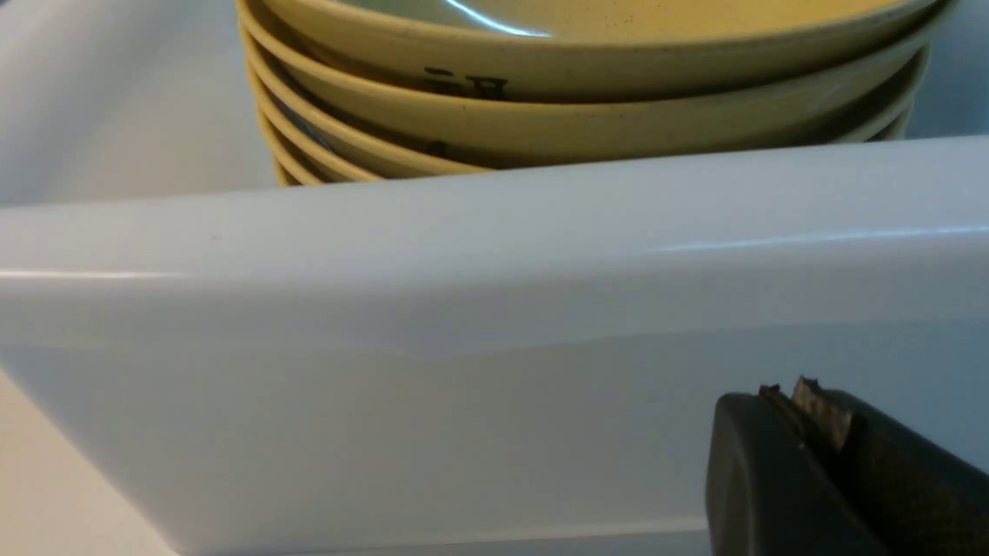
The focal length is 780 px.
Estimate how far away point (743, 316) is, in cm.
12.6
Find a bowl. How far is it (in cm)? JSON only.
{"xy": [613, 16], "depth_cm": 32.1}
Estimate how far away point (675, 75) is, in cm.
16.3
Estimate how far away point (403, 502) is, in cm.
21.7
